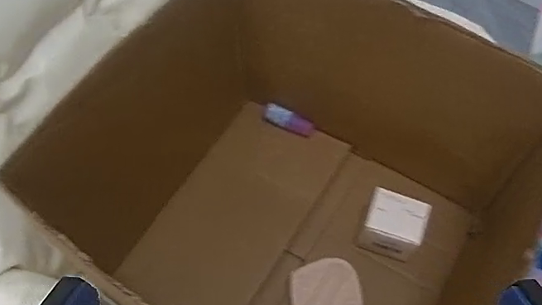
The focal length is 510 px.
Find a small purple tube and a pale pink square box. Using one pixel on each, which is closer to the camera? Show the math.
Small purple tube: at (289, 118), depth ≈ 53.9 cm
Pale pink square box: at (396, 218), depth ≈ 44.1 cm
Compare the depths: 44.1 < 53.9
Closer: pale pink square box
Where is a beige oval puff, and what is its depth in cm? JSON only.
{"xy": [326, 292], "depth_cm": 44.1}
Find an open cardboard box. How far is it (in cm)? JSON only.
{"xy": [152, 81], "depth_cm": 38.8}
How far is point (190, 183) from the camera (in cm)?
51.8
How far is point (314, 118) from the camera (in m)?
0.530
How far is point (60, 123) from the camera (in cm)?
31.1
